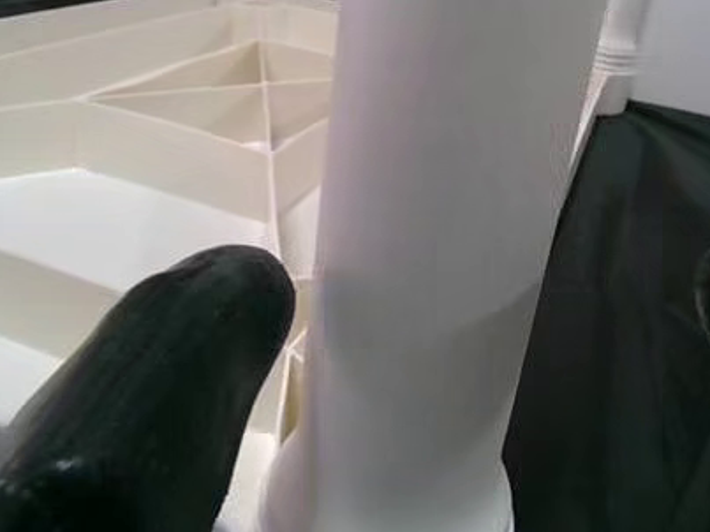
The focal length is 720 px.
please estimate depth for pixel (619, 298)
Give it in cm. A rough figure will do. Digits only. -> 29
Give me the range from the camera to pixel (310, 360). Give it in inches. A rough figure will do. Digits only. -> 4
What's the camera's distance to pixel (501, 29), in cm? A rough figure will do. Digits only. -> 8
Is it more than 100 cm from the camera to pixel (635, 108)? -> No.
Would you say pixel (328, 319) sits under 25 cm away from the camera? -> Yes.
